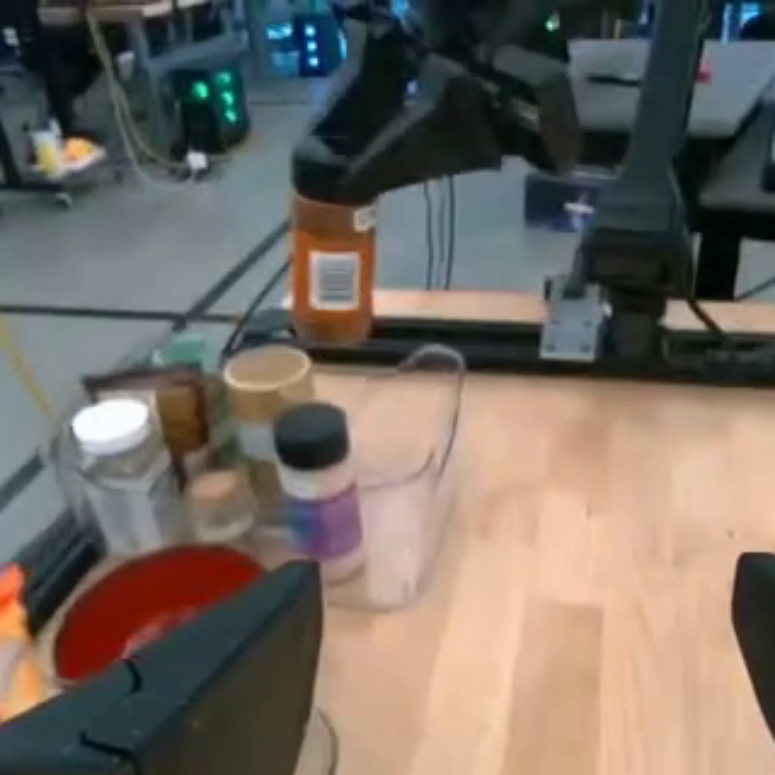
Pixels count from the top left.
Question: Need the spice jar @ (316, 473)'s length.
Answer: approximately 118 mm

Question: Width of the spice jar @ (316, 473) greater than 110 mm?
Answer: nope

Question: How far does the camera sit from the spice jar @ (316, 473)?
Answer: approximately 464 mm

